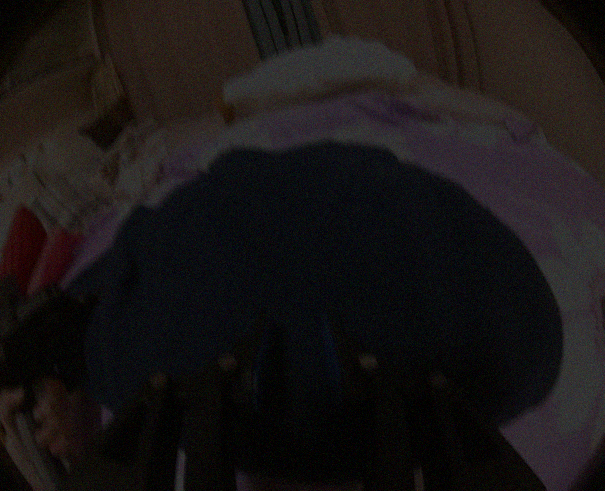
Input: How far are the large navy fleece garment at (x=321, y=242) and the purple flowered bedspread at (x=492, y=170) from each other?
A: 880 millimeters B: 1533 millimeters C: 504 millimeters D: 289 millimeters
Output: D
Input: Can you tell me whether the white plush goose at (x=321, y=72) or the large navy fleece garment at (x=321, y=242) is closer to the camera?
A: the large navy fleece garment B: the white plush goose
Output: A
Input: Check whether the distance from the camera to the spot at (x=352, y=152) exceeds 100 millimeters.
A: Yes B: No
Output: A
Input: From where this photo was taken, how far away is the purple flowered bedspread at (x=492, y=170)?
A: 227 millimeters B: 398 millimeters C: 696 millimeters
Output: A
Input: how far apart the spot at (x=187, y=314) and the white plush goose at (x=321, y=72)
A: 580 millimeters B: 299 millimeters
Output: A
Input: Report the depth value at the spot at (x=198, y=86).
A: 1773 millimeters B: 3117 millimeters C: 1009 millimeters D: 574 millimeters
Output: C
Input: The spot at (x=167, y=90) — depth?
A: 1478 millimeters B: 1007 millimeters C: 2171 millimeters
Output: B
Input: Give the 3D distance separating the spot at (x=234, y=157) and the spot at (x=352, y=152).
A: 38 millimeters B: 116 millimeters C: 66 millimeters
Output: B
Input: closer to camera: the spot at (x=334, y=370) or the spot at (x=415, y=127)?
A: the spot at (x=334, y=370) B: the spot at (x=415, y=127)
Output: A
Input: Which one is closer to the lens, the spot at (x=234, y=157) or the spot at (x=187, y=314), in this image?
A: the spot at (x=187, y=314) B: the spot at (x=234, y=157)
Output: A
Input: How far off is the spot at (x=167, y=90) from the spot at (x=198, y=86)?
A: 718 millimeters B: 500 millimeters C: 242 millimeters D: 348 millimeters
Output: C
